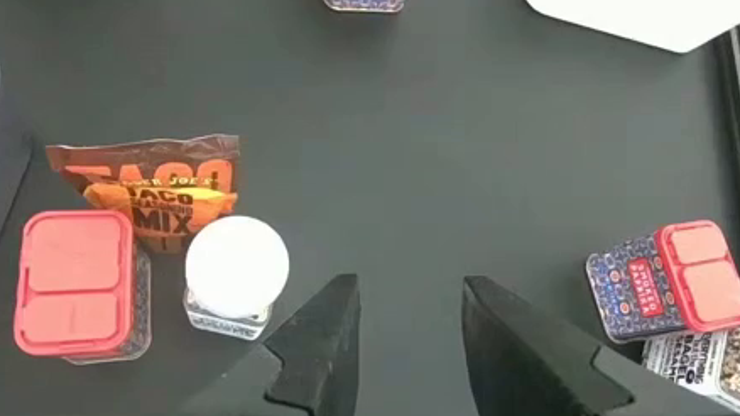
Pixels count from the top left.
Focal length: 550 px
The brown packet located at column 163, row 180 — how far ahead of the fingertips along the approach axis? 146 mm
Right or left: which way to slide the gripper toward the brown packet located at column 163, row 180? Left
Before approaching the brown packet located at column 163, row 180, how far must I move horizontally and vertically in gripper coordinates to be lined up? Left: 101 mm and down: 23 mm
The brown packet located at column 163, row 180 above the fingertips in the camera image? Yes
